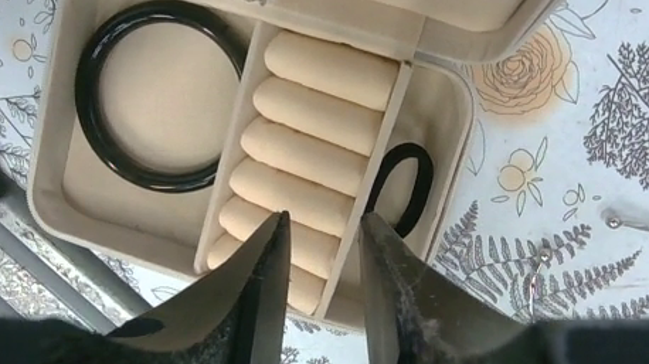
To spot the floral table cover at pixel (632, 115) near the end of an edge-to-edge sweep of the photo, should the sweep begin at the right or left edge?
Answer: left
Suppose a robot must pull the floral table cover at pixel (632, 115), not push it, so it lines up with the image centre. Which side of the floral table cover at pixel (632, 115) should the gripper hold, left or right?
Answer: left
